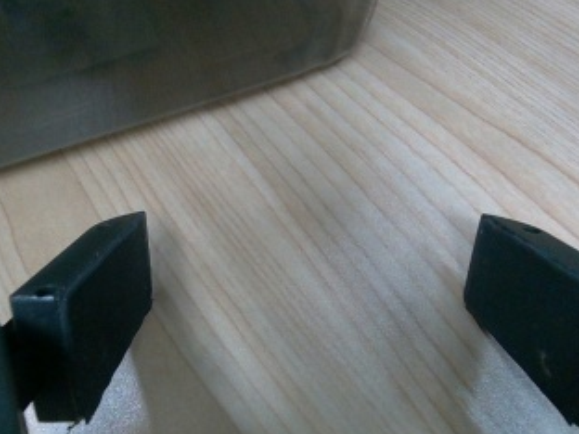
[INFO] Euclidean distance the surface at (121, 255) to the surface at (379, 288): 63 millimetres
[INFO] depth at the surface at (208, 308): 99 millimetres
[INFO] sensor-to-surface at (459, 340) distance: 99 millimetres
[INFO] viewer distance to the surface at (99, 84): 106 millimetres
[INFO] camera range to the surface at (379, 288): 104 millimetres
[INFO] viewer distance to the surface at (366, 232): 111 millimetres
